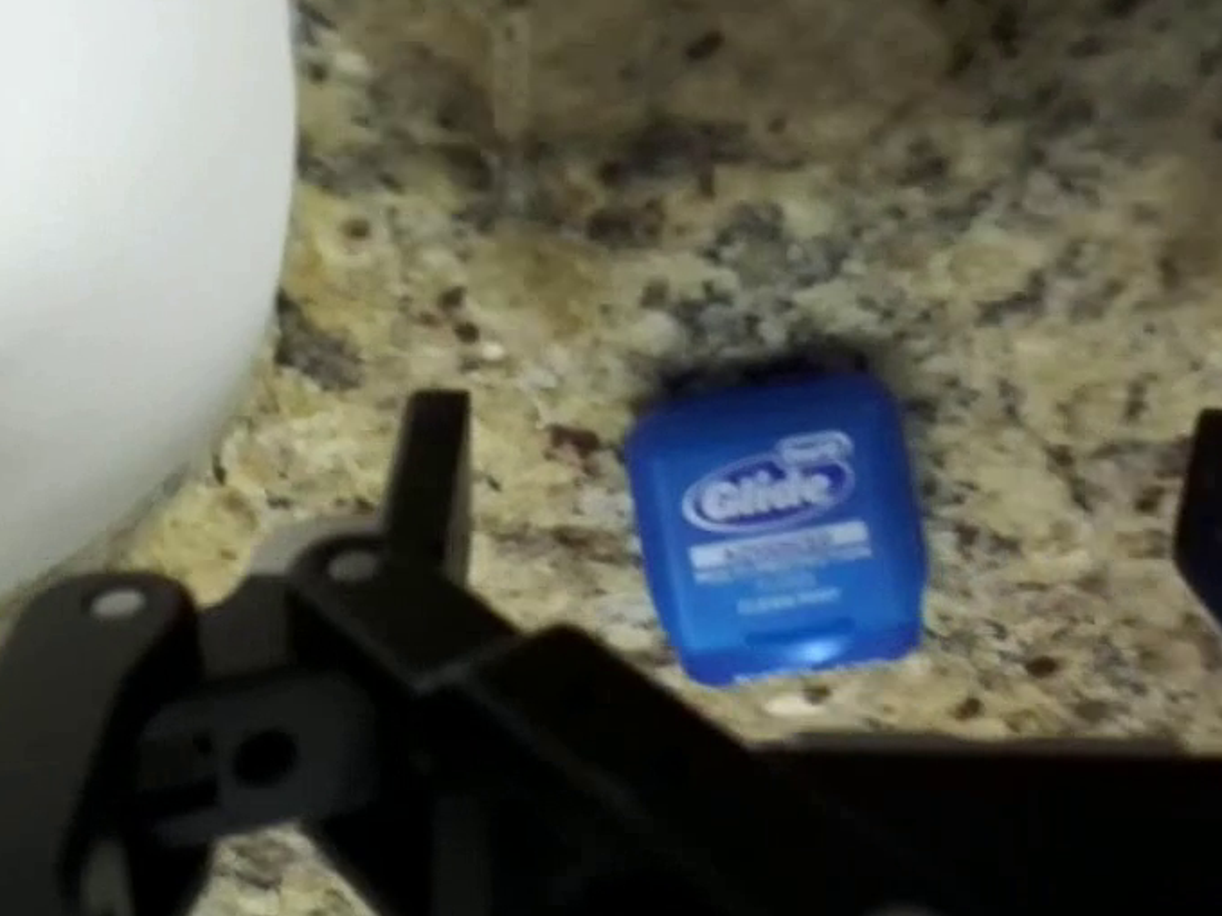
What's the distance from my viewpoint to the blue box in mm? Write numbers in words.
one hundred eighty-seven millimetres
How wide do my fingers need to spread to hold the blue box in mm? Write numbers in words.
forty millimetres
